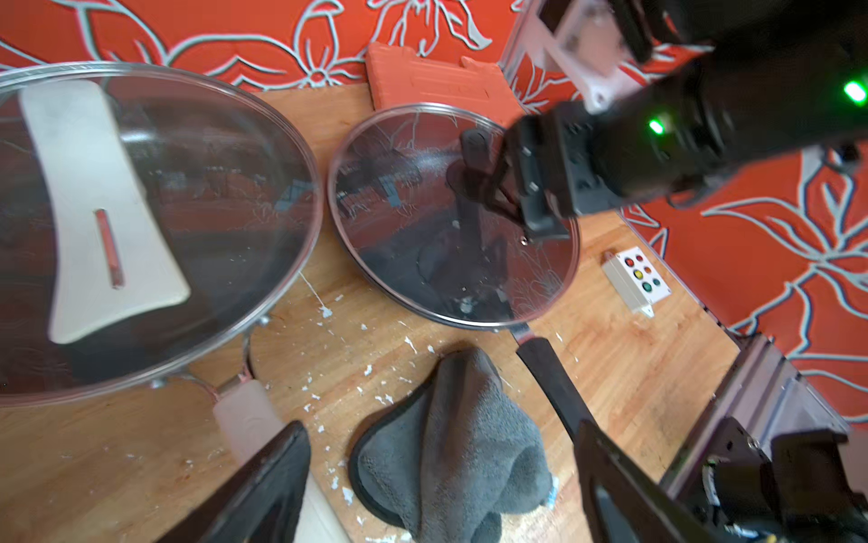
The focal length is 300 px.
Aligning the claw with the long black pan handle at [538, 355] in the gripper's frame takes 93 mm to the right and 114 mm down.
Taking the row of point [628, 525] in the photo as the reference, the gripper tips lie above it.
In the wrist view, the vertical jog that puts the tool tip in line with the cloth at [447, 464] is 151 mm down.
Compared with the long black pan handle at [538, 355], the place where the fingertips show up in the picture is lower.
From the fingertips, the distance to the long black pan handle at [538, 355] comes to 215 mm.
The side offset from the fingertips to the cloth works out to 7 mm to the right.
